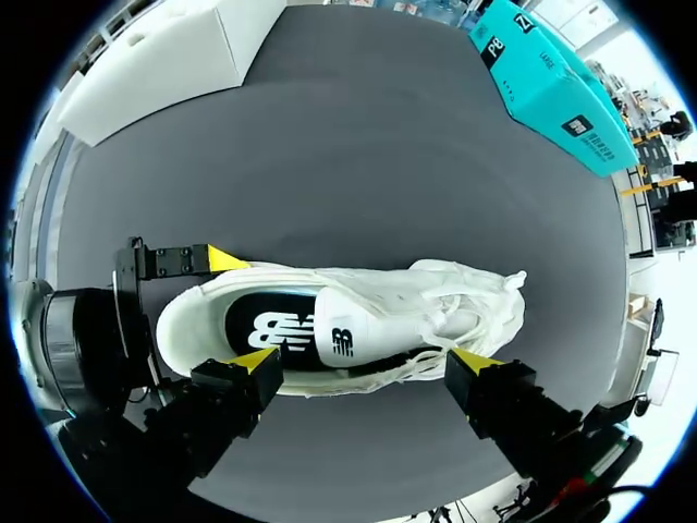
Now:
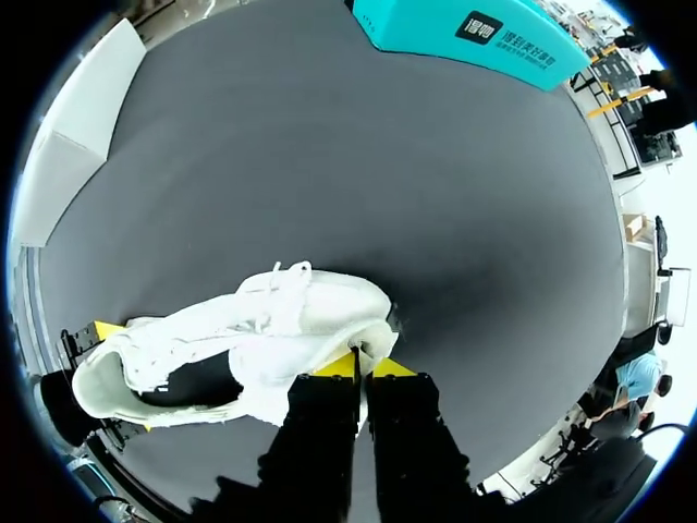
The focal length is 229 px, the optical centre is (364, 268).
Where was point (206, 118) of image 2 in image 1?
[391, 108]
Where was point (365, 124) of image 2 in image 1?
[505, 178]
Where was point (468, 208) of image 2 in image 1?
[546, 256]
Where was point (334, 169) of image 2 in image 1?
[488, 203]
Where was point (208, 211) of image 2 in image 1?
[395, 192]
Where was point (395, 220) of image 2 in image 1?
[514, 251]
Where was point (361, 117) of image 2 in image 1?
[503, 171]
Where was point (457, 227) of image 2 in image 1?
[540, 267]
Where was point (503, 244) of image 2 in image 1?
[558, 286]
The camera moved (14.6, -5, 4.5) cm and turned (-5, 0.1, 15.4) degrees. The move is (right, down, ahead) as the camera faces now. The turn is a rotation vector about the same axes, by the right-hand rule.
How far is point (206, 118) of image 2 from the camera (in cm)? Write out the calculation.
Same point in image 1: (391, 108)
Lens distortion: too large to triangulate
Estimated depth ≈ 15.9 cm
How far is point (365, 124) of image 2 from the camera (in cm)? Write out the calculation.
Same point in image 1: (505, 178)
Lens distortion: too large to triangulate
Estimated depth ≈ 18.9 cm
